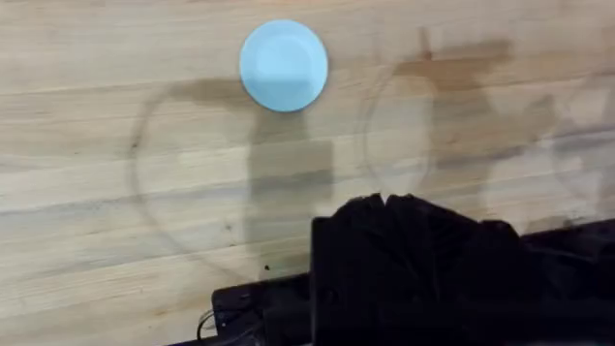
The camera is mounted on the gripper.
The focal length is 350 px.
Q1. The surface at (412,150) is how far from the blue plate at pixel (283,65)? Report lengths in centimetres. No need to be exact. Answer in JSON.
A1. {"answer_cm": 22}

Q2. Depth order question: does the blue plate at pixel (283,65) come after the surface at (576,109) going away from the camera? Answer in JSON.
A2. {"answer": false}

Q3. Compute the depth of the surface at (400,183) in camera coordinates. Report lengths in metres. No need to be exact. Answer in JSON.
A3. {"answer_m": 0.53}

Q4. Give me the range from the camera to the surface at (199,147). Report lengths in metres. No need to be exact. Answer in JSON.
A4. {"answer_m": 0.47}

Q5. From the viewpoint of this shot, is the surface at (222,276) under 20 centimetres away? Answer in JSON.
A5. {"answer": false}

